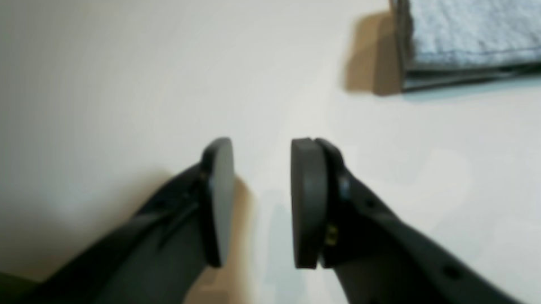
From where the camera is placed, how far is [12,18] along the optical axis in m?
0.276

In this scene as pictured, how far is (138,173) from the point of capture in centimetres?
19.8

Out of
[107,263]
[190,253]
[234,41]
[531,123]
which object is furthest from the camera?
[234,41]

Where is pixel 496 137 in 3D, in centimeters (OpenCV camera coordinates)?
(9.9, -0.6, 13.5)

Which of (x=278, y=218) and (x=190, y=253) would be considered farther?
(x=278, y=218)

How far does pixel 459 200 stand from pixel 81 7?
0.298 m

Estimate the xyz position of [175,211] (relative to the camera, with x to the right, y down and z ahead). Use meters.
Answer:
(-0.025, 0.016, 0.080)

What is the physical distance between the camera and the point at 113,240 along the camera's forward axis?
6.7 cm

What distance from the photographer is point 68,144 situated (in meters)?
0.225

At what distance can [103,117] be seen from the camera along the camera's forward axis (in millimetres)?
221

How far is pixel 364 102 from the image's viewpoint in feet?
0.519

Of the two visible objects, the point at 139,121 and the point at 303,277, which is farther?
the point at 139,121

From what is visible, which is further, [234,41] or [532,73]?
[234,41]

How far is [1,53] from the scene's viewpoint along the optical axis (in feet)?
0.885

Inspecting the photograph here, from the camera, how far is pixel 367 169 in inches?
5.89

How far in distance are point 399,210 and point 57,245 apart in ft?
0.729

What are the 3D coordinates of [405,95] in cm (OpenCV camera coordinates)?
(6.6, -2.7, 15.3)

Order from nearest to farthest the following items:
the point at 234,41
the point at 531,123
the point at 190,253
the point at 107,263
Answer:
the point at 107,263, the point at 190,253, the point at 531,123, the point at 234,41

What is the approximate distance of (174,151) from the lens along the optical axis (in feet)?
0.632

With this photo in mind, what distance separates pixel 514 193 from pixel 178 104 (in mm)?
184

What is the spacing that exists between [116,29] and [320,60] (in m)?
0.163

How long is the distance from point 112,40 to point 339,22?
16.8cm

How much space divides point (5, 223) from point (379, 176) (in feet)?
0.885
